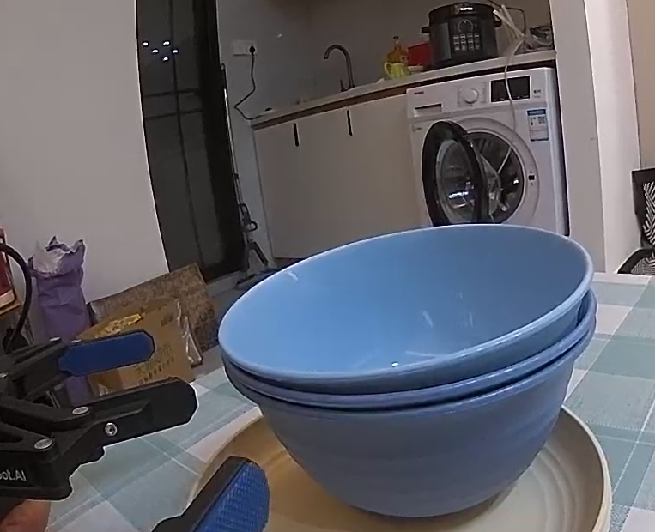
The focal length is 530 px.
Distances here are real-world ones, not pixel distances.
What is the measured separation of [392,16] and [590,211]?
5.293 feet

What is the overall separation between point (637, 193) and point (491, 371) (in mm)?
2042

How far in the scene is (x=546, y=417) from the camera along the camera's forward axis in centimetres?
18.0

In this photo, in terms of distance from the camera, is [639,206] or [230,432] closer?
[230,432]

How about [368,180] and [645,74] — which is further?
[368,180]

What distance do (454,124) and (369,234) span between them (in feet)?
2.943

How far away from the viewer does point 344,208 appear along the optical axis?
252.8cm

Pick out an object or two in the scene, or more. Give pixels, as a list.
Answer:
- bowls [409, 359]

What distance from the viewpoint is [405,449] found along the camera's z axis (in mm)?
166

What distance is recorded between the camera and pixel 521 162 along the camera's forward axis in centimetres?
169.7

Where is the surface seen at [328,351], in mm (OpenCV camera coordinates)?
(0, 44, 276)

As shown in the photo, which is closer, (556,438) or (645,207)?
(556,438)

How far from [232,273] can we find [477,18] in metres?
1.821

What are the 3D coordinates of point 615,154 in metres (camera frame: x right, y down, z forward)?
(0.995, -0.424, 1.642)

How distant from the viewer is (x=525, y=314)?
0.248m

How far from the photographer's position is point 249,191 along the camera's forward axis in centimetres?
292.9

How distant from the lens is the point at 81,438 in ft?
0.537

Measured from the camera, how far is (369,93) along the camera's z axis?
7.292 feet
